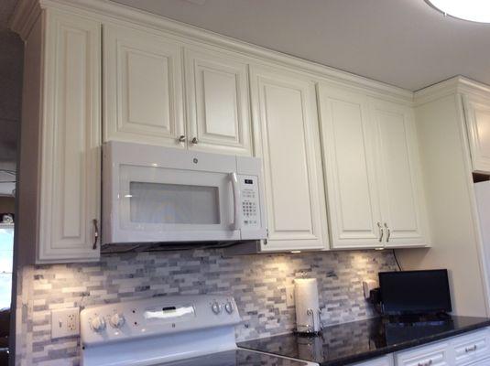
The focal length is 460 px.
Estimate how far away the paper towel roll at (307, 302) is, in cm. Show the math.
Edges: (305, 278), (309, 333)
Physical size ~ 29.2 cm
Apparent size = sqrt((309 - 305)**2 + (333 - 278)**2) = 55 px
Distance = focal length * physical size / apparent size = 460 * 29.2 / 55 = 244.2 cm
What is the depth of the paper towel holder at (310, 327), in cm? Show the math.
Edges: (295, 328), (322, 328)
Physical size ~ 14.1 cm
Apparent size = 322 - 295 = 27 px
Distance = focal length * physical size / apparent size = 460 * 14.1 / 27 = 240.2 cm
